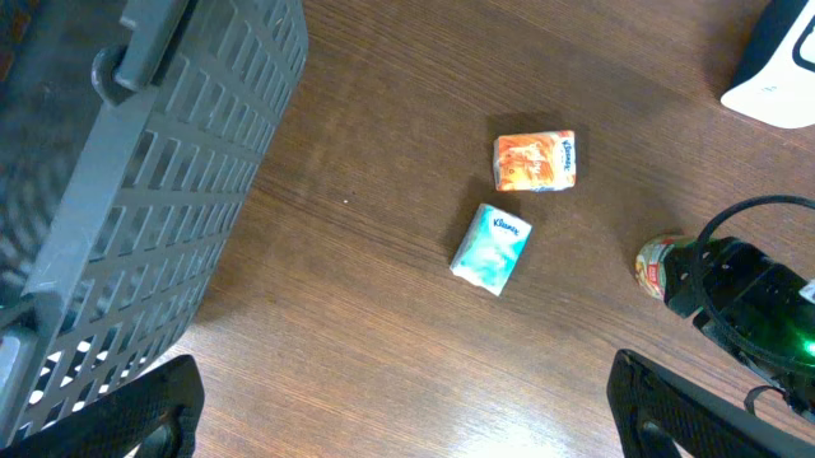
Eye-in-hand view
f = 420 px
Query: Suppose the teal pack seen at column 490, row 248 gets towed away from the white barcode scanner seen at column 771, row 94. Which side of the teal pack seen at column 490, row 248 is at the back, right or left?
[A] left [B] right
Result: B
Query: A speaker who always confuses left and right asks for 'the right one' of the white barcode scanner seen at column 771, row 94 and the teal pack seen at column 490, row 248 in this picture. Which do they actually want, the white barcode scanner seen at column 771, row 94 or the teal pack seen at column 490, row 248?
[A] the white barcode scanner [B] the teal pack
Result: B
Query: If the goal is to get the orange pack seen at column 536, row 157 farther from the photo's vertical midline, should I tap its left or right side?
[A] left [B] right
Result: A
